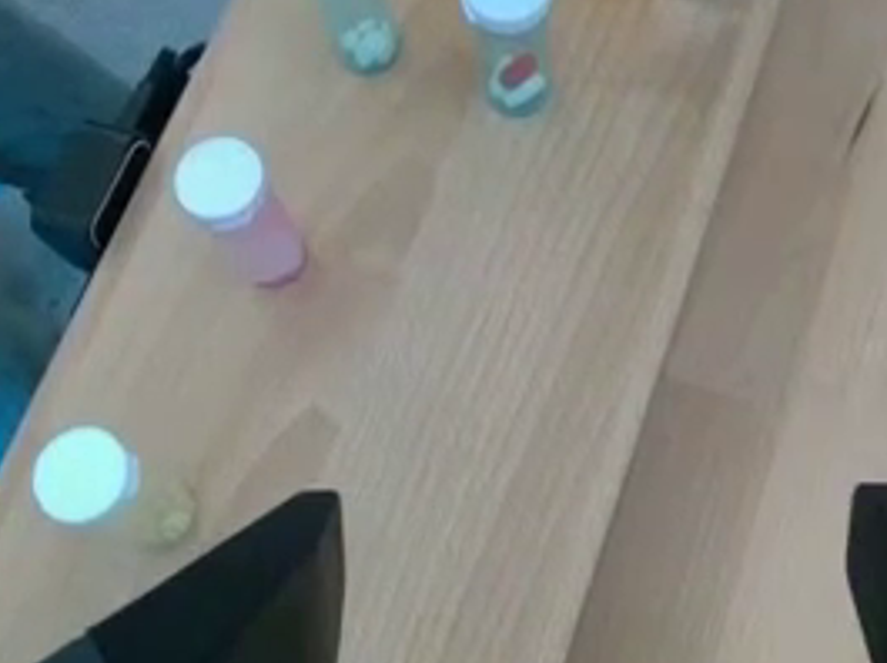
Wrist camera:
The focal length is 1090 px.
Suppose the image is mirrored so that its top and bottom trade places. Is the white cap at (85, 463) then on the left or right side? Answer in JSON. -> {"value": "left"}
If this image were split down the middle into two tiles, which tile would hold the white cap at (85, 463), left or right? Answer in JSON. -> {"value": "left"}
